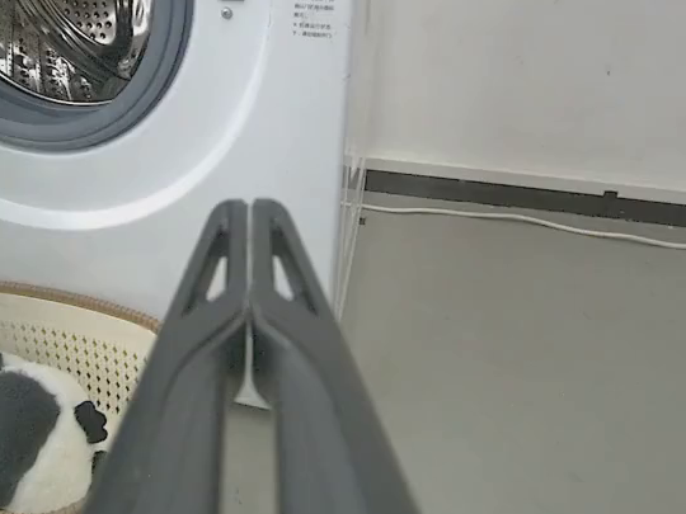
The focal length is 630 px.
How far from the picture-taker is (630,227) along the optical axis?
3.617ft

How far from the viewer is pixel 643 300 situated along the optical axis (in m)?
0.963

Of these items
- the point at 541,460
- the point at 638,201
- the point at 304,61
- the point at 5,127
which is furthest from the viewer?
the point at 638,201

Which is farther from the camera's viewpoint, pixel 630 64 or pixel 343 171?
pixel 630 64

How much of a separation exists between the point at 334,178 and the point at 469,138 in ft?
1.984

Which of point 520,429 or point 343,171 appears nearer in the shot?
point 343,171

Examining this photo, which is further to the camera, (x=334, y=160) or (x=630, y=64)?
(x=630, y=64)

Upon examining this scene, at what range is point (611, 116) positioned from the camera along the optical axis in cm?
101.9

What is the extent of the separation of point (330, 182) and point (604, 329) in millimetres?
546

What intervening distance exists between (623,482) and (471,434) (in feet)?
0.495

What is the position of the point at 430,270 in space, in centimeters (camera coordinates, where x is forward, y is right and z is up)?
(98.8, 12.8, -1.8)

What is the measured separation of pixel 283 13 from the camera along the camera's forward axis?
1.445 ft

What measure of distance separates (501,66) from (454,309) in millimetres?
383

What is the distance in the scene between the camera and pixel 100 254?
60.3cm

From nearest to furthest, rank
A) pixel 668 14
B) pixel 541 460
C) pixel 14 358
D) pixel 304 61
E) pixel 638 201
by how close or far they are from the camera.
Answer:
1. pixel 304 61
2. pixel 14 358
3. pixel 541 460
4. pixel 668 14
5. pixel 638 201

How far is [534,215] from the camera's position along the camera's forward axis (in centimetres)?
111.5

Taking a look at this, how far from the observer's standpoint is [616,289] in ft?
3.210

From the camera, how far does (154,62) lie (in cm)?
49.4

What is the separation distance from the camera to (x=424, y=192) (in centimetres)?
113.4

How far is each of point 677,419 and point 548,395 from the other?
0.139 meters

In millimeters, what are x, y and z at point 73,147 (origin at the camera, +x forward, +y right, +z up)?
(559, -256, 103)

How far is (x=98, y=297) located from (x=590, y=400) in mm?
578

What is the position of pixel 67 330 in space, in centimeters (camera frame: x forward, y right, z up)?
(65.0, -29.5, -8.1)
